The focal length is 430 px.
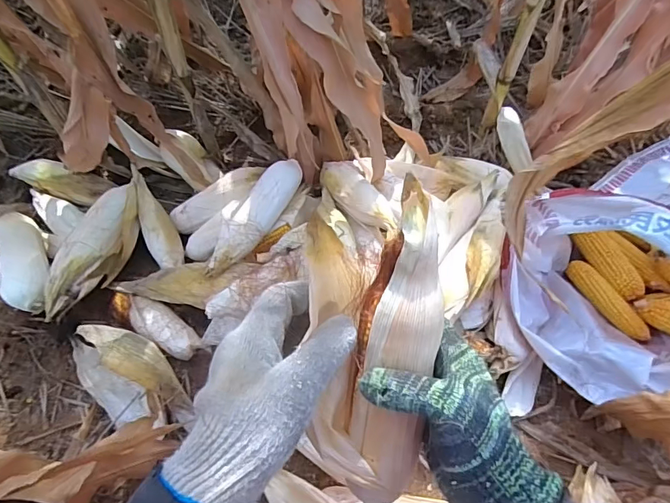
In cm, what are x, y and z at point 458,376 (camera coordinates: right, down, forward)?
(8.1, 8.2, 28.5)

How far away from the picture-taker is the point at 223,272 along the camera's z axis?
72.7 cm

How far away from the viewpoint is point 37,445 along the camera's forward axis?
672mm

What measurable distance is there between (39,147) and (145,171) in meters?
0.31

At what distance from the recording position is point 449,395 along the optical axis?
0.26 m

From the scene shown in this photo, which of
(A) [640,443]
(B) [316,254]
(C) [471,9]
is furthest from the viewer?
(C) [471,9]

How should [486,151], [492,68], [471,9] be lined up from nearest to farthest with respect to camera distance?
[492,68] < [486,151] < [471,9]

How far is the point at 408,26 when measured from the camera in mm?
1189

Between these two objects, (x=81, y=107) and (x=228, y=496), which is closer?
(x=228, y=496)

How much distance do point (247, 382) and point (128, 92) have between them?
0.68 m

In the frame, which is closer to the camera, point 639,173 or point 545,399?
point 545,399

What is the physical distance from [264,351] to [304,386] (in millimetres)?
35

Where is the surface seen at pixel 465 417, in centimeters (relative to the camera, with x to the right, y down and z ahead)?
(7.6, 9.6, 25.0)

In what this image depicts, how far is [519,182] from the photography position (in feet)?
1.65

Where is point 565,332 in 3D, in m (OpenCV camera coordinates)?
(0.389, 0.136, 0.731)

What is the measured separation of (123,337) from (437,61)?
105.1 cm

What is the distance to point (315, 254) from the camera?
0.879ft

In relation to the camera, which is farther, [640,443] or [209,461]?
[640,443]

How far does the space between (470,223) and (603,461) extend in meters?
0.44

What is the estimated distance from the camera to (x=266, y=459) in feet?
0.77

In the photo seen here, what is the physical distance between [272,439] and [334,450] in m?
0.09

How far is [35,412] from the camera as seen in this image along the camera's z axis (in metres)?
0.72

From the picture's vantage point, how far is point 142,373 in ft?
2.17
